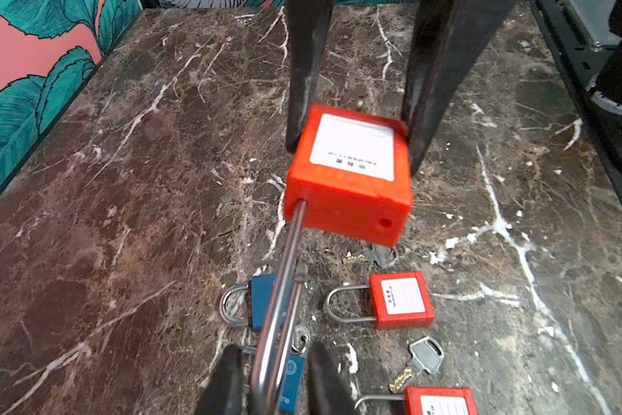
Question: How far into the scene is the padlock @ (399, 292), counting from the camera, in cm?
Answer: 29.9 centimetres from the camera.

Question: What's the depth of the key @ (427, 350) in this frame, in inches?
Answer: The camera is 11.3 inches from the key @ (427, 350).

